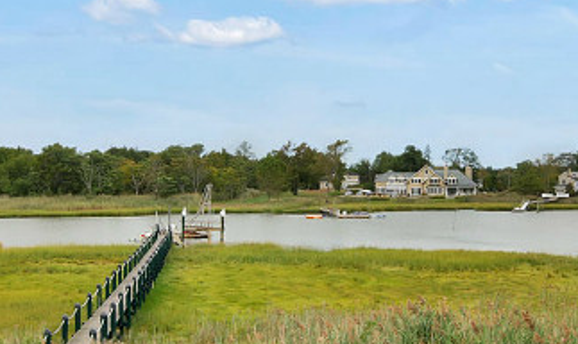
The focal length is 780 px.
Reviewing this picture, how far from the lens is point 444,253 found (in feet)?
125

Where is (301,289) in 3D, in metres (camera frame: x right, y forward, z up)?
(0.44, 27.30, -4.11)

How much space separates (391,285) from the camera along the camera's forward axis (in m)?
28.7

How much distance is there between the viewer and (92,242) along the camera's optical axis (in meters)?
47.2

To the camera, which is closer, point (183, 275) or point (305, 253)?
point (183, 275)

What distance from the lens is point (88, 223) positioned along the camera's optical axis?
64.5 m

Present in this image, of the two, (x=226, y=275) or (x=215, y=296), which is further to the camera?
(x=226, y=275)

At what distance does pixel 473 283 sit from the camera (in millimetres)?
29116

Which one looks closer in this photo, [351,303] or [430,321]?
[430,321]

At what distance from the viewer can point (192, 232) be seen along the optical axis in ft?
151

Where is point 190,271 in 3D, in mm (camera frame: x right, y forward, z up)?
(-4002, 31726, -4053)

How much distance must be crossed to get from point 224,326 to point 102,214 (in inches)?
2321

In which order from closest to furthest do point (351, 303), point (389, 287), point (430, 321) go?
point (430, 321)
point (351, 303)
point (389, 287)

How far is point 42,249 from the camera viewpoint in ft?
124

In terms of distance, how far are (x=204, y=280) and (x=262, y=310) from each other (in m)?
7.24

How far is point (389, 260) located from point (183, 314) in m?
16.5

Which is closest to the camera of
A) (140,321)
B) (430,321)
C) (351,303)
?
(430,321)

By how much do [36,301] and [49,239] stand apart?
89.1 feet

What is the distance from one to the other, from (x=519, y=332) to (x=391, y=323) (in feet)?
7.56

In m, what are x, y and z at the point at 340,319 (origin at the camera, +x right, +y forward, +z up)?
(0.96, 14.48, -2.75)

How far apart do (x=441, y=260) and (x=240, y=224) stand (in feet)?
105

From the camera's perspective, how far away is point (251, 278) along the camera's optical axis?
1179 inches

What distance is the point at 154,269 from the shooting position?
28.2 meters
